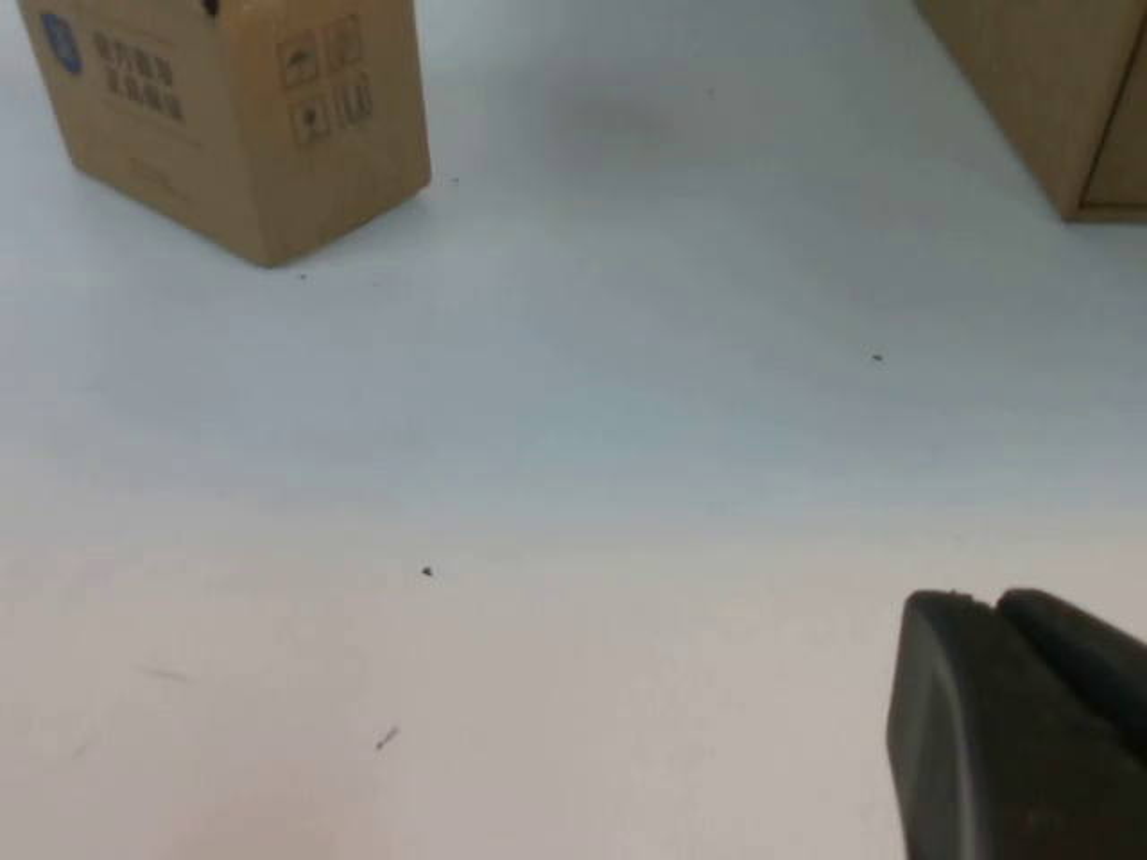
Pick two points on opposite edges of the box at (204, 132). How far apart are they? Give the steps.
Actual size: about 15.9 cm
Opposite edges: (63, 132), (425, 132)
Apparent size = 425 - 63 = 362 px
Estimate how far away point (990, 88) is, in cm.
48.0
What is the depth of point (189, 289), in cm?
41.4
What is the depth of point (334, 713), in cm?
25.7
